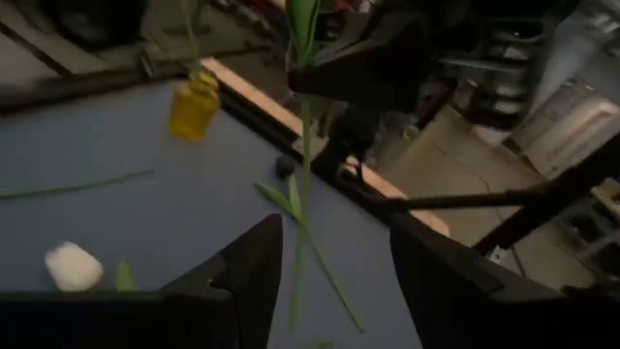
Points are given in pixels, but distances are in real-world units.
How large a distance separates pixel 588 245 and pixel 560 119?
1.816m

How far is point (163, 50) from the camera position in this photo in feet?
8.341

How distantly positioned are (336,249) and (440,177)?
3.407 meters

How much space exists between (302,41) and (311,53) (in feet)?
0.041

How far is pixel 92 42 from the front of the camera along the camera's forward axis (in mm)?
2046

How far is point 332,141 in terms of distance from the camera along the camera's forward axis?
632 millimetres

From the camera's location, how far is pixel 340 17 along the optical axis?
0.747ft

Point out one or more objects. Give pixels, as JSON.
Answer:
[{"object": "stem", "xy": [304, 184]}]

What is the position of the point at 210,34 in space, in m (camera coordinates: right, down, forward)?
(-1.074, -1.515, 3.307)

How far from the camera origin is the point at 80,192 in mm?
359

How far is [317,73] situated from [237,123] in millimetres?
500

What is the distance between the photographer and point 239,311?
0.062 metres

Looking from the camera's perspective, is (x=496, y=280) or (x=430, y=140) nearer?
(x=496, y=280)

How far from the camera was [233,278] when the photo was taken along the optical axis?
0.063m

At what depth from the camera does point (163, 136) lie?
50.2cm

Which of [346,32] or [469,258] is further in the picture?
[346,32]

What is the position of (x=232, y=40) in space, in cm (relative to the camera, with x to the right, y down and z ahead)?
(-89.8, -154.0, 351.0)

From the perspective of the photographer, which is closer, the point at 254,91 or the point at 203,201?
the point at 203,201
